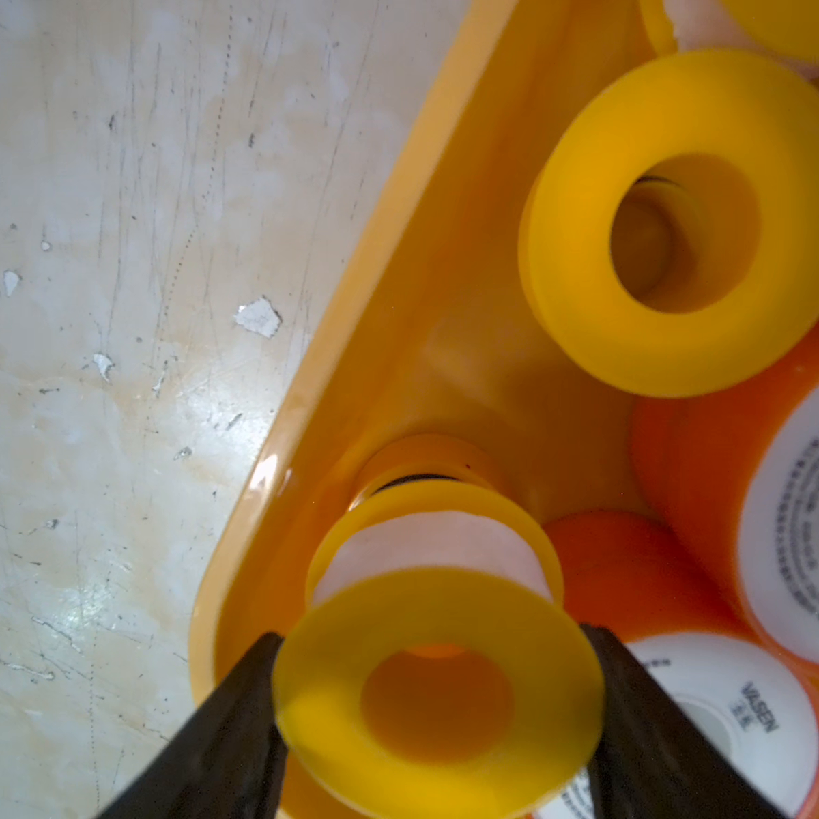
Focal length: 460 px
Q1. Which way should I jog the tool to line it up with the yellow roll @ (715, 123), left or right?
A1. Right

Q2. What's the remaining forward stroke to the yellow roll @ (715, 123)?
A2. About 3.5 cm

Q3. wrist camera vertical offset from the gripper's centerline to the yellow roll @ (715, 123)
A3. Up by 9.2 cm

